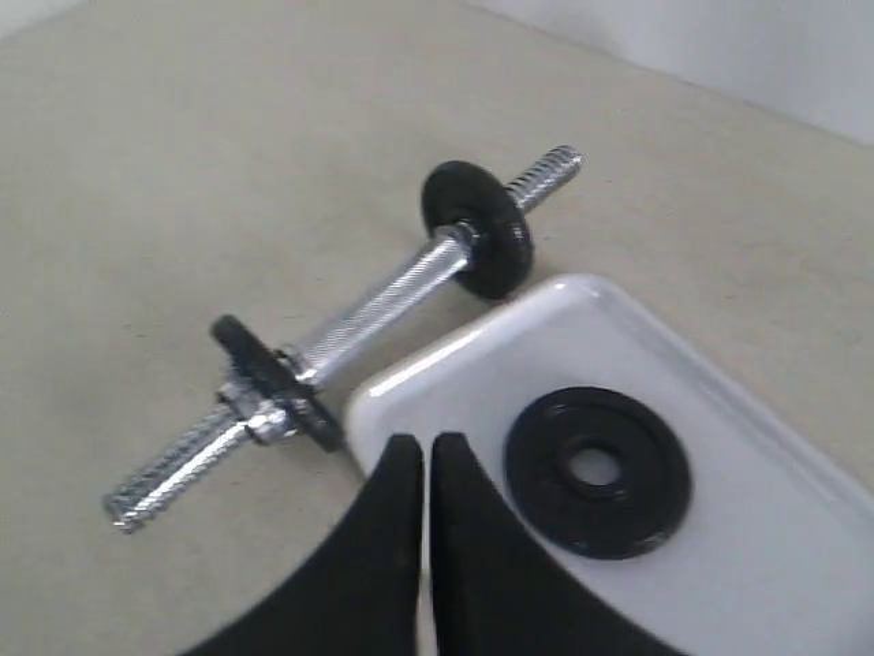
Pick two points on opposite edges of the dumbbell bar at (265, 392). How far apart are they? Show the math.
Physical span ≈ 31.4 cm
Opposite edges: (104, 505), (546, 197)
Span in the image = √((546 − 104)² + (505 − 197)²) = 539 px
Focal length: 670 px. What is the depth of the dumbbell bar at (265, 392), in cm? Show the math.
Distance = focal length × physical span ÷ span in the image = 670 × 31.4 ÷ 539 = 39.0 cm
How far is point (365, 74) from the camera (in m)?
0.681
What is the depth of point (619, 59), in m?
0.650
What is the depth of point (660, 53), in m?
0.613
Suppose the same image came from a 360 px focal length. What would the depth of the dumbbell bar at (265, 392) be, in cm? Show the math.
Distance = focal length × physical span ÷ span in the image = 360 × 31.4 ÷ 539 = 21.0 cm
